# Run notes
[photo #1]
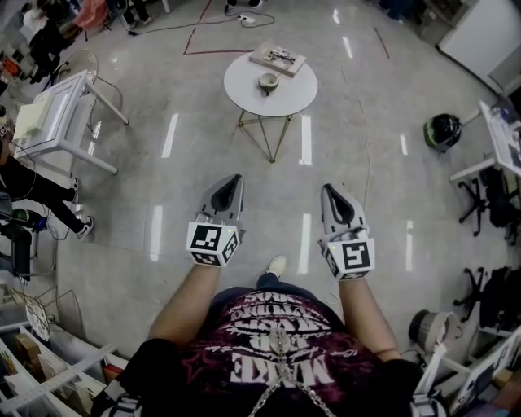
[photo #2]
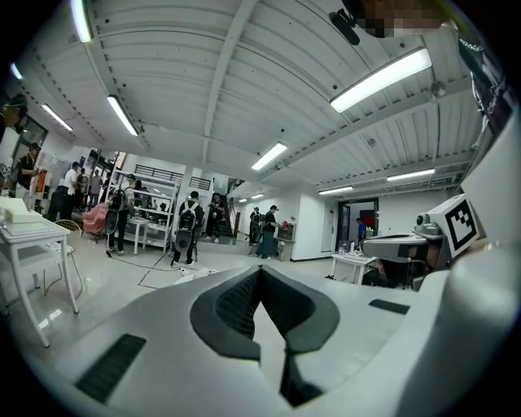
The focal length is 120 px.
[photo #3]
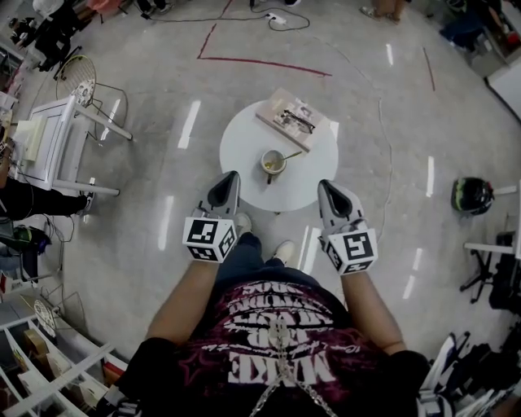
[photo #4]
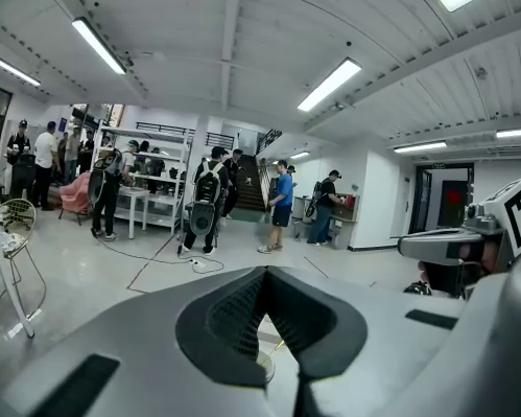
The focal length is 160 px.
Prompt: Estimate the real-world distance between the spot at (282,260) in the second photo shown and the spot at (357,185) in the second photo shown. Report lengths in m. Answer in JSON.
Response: {"result_m": 3.74}

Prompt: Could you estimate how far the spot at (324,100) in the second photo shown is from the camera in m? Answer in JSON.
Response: {"result_m": 1.27}

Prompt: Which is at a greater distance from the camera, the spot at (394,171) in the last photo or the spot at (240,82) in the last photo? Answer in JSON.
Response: {"result": "spot at (394,171) in the last photo"}

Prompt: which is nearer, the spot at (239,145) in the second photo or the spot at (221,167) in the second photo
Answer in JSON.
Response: {"result": "spot at (239,145) in the second photo"}

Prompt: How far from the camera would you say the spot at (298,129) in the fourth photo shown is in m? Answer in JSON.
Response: {"result_m": 3.54}

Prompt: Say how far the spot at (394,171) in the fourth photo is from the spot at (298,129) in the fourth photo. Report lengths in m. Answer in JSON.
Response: {"result_m": 2.85}

